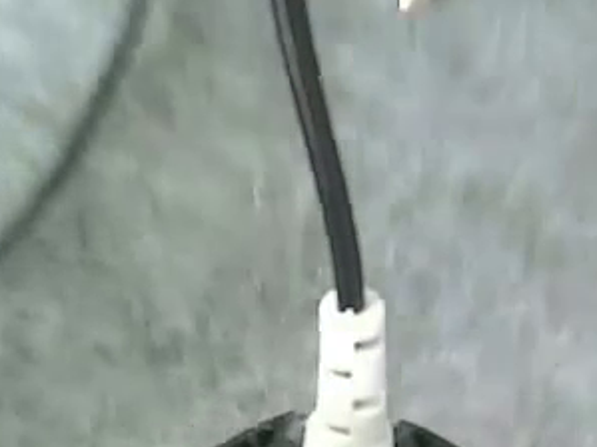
Operator: Guess how far the spot at (x=470, y=4) is from the lens. A rough figure will do.
Robot: The spot at (x=470, y=4) sits about 20 cm away.
Operator: I want to know how far the spot at (x=38, y=24) is from the spot at (x=286, y=380). A rough figure will do.
Robot: Approximately 10 cm.
Operator: Can you tell how far the spot at (x=158, y=286) is from the camera? A rough figure will do.
Robot: Depth: 21 cm.
Operator: What distance separates the spot at (x=286, y=380) from the camera? A rough figure will do.
Robot: Estimated at 21 cm.
Operator: Camera-to-spot at (x=460, y=310) range? A rough figure will do.
Robot: Somewhere near 21 cm.
